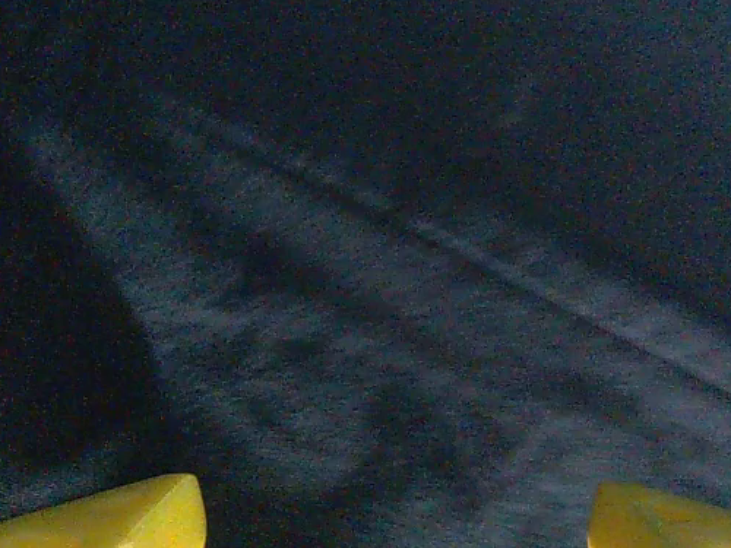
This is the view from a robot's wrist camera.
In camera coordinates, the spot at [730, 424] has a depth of 13.8 cm.
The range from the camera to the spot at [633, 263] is 12.2 cm.
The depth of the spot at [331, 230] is 10.2 cm.
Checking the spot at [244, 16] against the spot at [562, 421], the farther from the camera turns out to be the spot at [562, 421].
